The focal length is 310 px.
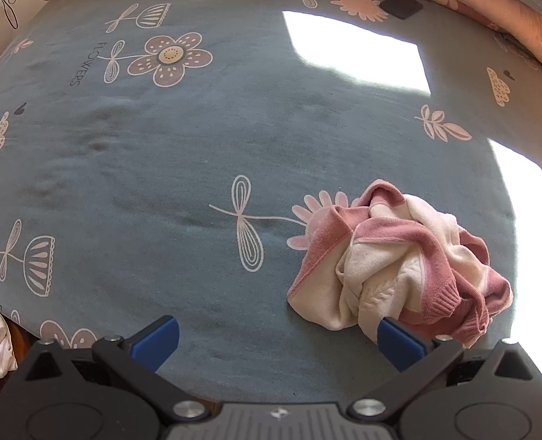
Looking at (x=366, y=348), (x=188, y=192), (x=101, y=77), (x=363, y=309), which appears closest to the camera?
(x=363, y=309)

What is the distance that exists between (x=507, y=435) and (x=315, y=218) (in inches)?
15.98

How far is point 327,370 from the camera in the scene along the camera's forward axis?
374mm

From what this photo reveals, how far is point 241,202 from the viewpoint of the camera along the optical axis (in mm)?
444

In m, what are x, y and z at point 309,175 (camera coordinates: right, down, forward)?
(0.059, -0.069, 0.463)

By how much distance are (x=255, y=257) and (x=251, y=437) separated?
1.223ft

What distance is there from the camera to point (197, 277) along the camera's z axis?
411 mm

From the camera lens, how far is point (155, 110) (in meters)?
0.496

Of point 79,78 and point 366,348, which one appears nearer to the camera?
point 366,348

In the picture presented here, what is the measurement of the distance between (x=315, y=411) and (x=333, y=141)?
468mm

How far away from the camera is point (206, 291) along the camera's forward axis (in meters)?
0.406

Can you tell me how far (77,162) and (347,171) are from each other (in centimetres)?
47.0

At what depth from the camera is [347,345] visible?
0.385 meters

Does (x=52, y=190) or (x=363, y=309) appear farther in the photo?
(x=52, y=190)

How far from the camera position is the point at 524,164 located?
487 mm

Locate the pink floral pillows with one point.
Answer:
(528, 23)

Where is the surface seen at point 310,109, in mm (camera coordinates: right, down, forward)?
(67, -192, 501)

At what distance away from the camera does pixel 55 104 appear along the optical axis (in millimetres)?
511
